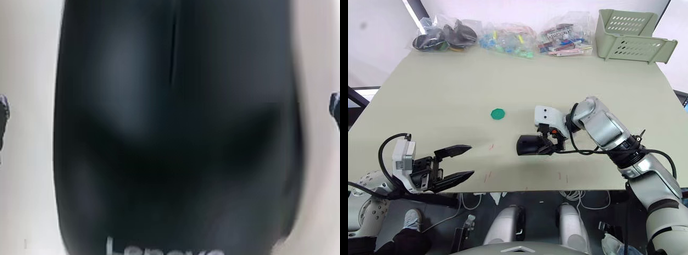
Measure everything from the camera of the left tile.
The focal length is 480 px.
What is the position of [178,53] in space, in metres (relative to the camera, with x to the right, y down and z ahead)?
(0.002, -0.017, 0.106)

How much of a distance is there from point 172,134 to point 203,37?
0.077ft

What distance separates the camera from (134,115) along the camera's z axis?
10.5 centimetres

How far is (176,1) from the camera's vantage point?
108 millimetres

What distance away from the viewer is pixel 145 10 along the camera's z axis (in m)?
0.108

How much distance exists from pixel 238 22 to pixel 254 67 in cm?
1.1

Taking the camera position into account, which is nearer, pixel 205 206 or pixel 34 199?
pixel 205 206

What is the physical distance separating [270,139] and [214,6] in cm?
3.3

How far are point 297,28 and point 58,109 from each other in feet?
0.243

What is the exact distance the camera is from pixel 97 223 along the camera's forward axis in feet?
0.353

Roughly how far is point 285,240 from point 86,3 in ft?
0.265

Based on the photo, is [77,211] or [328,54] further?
[328,54]

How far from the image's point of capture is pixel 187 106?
10.4 centimetres

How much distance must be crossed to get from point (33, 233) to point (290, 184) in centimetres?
7.0

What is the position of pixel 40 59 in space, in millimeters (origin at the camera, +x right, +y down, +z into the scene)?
(-39, -20, 137)

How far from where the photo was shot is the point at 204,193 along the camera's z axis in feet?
0.340

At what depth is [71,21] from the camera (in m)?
0.118

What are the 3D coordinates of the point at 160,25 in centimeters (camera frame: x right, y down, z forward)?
(-0.3, -2.4, 10.7)

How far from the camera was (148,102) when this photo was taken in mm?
105

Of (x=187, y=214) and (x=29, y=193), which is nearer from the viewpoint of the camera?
(x=187, y=214)

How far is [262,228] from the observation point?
0.110 m
